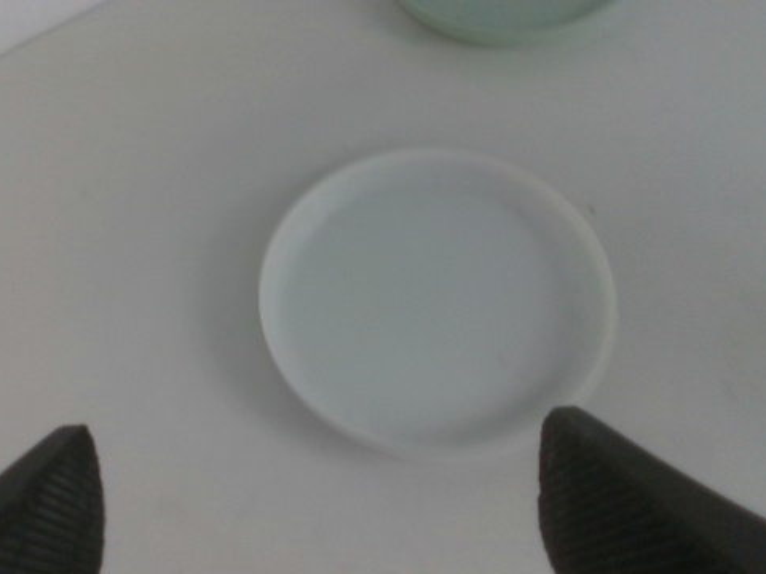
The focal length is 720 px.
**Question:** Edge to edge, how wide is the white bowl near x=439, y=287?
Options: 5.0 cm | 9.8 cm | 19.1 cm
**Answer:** 19.1 cm

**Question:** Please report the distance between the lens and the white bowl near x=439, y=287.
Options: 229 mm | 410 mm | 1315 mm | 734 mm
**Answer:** 410 mm

